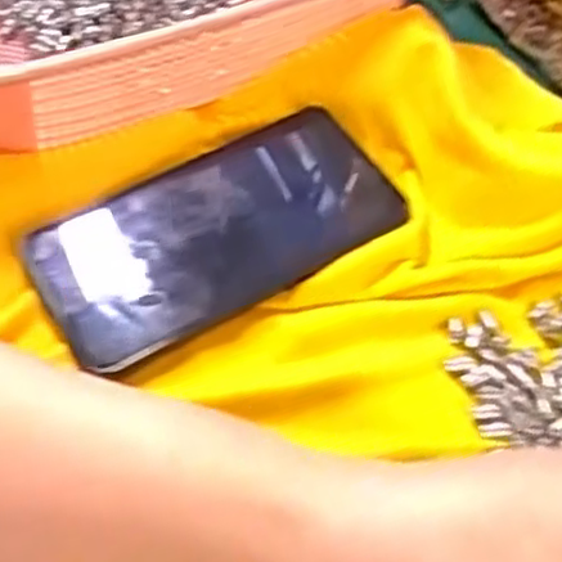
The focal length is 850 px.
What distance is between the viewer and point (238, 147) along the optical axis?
391 mm

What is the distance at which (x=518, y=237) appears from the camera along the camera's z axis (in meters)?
0.391

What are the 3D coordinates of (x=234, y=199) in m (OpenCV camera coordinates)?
(-0.021, -0.036, 0.375)

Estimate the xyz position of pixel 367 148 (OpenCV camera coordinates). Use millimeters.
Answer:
(41, -64, 412)

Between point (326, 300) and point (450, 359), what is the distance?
0.056 metres

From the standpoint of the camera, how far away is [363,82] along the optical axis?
0.406 m

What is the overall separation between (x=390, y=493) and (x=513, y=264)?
0.201m

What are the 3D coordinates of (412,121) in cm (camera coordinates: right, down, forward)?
(6.1, -7.5, 40.0)

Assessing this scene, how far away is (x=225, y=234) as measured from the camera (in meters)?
0.368

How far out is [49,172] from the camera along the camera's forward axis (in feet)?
1.226

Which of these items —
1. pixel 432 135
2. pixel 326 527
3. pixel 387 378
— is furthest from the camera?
pixel 432 135

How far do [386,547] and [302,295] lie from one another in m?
0.174

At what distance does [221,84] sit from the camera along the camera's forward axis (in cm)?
41.6

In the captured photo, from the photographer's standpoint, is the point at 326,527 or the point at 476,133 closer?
the point at 326,527

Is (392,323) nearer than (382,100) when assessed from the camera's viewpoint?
Yes

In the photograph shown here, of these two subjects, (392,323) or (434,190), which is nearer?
(392,323)

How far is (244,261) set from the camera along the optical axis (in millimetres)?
363

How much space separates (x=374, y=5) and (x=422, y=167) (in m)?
0.087

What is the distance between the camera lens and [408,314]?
1.213 feet

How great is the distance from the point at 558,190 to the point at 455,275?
60 mm

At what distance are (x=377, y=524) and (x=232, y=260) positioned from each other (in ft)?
0.582

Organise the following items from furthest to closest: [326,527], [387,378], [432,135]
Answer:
[432,135] > [387,378] > [326,527]

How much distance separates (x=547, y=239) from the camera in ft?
1.282
